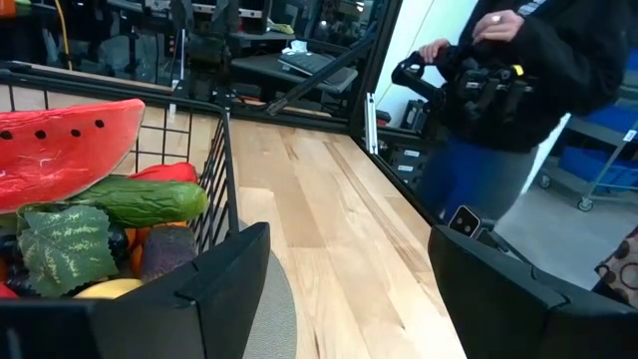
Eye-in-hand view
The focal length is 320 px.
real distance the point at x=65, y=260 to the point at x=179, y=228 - 9 cm
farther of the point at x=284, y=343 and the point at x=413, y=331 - the point at x=413, y=331
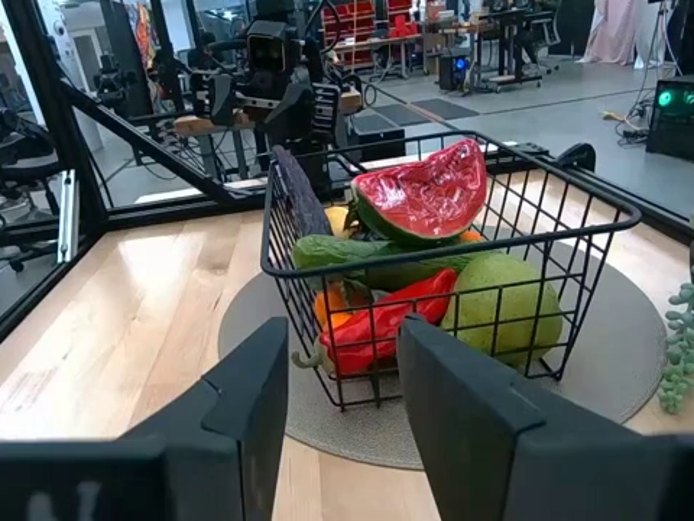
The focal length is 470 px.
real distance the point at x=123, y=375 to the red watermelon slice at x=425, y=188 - 30 cm
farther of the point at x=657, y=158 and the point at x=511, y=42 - the point at x=511, y=42
